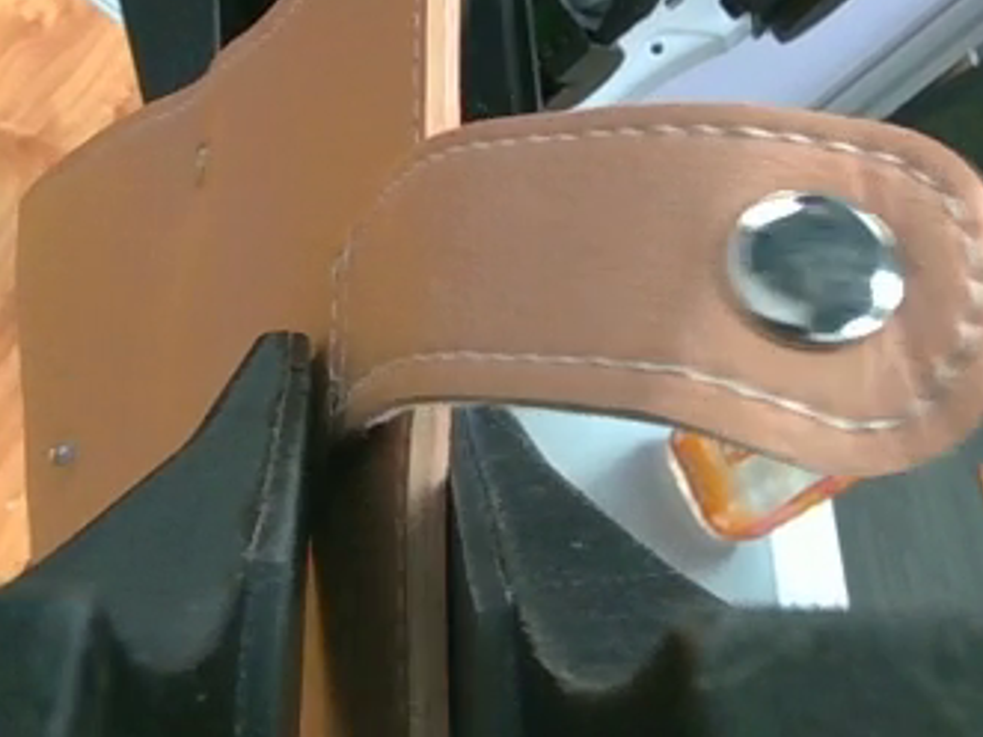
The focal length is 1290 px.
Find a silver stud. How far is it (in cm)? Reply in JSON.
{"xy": [812, 248], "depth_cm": 8.7}
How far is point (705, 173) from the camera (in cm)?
9.4
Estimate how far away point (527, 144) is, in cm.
10.7
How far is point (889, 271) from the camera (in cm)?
8.4
